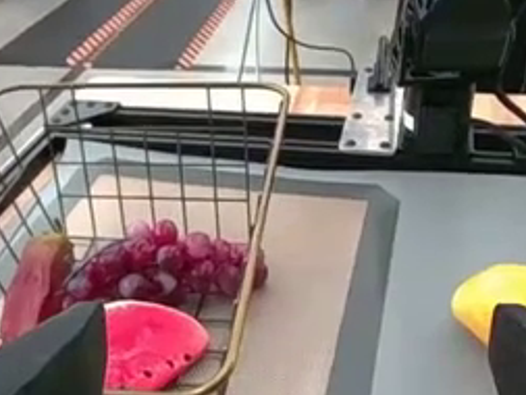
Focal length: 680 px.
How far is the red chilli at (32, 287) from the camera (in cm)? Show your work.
Physical size ≈ 3.3 cm
Opposite edges: (11, 282), (59, 295)
Size in the image = √((59 - 11)² + (295 - 282)²) = 50 px
Distance from the camera = focal length · physical size / size in the image = 680 · 3.3 / 50 = 44.9 cm
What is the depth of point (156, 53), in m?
3.045
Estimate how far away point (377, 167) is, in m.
0.590
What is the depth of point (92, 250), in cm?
51.9
